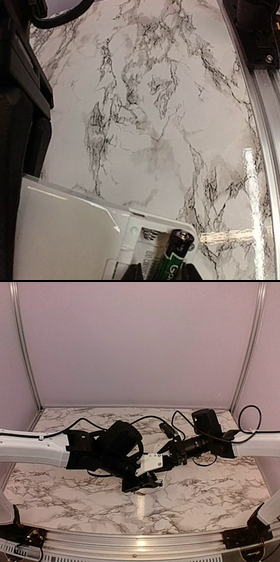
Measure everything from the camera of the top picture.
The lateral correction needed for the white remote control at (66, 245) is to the left.
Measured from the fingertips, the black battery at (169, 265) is 1.0 cm away.
